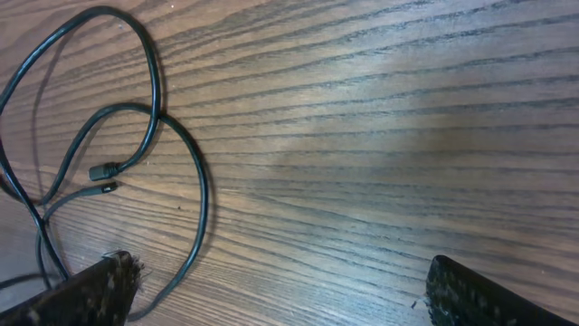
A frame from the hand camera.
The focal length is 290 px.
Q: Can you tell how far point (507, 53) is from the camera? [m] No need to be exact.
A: The camera is 0.11 m from point (507, 53).
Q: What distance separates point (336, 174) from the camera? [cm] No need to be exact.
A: About 15 cm.
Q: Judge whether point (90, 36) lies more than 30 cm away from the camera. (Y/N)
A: N.
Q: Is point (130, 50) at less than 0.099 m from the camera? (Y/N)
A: N.
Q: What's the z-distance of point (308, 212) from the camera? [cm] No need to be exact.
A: 17 cm or so.
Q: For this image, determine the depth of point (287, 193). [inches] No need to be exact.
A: Around 7 in.
